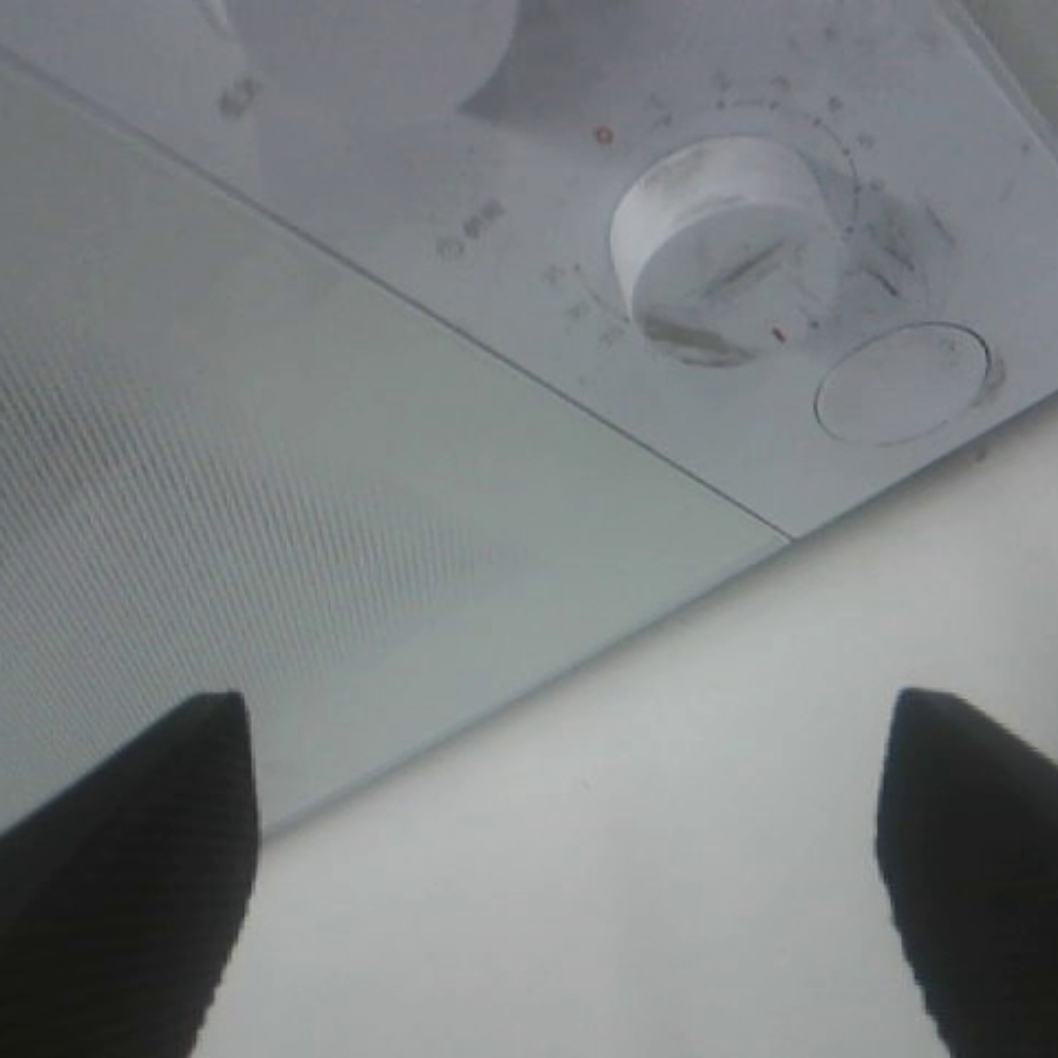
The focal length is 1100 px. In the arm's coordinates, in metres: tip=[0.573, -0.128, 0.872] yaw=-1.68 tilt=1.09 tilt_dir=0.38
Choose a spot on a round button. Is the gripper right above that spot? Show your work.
Round button: at (911, 380)
Going straight down, the gripper lands at: (1040, 932)
Gap right in the picture ≈ 0.013 m, after correcting for the viewing angle (in raw pixels, the point is left of the landing spot)
Gap up in the picture ≈ 0.100 m
Picture right, in the arm's axes = (cos(yaw), sin(yaw)) = (cos(-1.68), sin(-1.68)) = (-0.109, -0.994)
Picture up, in the arm's axes = (-sin(yaw), cos(yaw)) = (0.994, -0.109)
Move = gap right * picture right + gap up * picture up = 0.013 * (-0.109, -0.994) + 0.100 * (0.994, -0.109) = (0.098, -0.024) m
Target = tip + move = (0.573, -0.128) + (0.098, -0.024) = (0.671, -0.152) m
Length of the move = sqrt(0.098^2 + (-0.024)^2) = 0.101 m
Lined up (within 0.02 m)? 0.101 >= 0.02, so no
